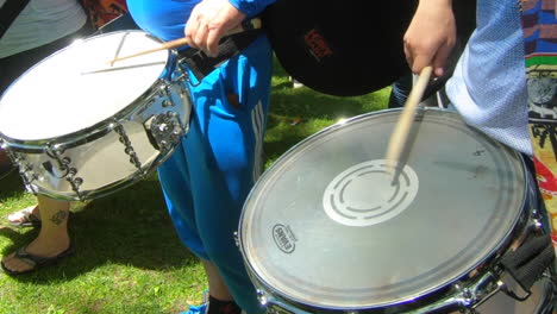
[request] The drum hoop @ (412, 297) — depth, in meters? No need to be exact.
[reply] 1.3 m.
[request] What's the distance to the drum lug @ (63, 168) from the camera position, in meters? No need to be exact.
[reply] 1.7 m.
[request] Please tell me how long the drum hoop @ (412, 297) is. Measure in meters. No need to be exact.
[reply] 0.4 m.
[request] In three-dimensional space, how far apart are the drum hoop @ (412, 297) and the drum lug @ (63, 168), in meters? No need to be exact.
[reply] 0.7 m.
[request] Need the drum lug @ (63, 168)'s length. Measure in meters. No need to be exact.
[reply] 0.1 m.
